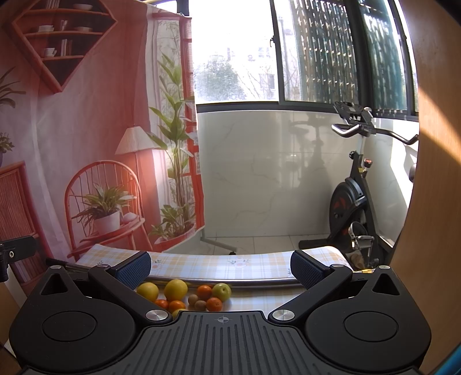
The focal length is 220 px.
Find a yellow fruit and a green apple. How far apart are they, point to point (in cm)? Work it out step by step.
Yellow fruit: at (175, 290), depth: about 48.4 cm
Green apple: at (221, 290), depth: about 48.5 cm
Offset in the image plane: about 11.3 cm
Depth offset = 48.5 - 48.4 = 0.1 cm
Total distance = sqrt(offset in the image plane^2 + depth offset^2) = sqrt(11.3^2 + 0.1^2) = 11.3 cm
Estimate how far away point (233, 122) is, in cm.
143.3
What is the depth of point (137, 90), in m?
0.90
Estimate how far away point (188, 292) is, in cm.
52.9
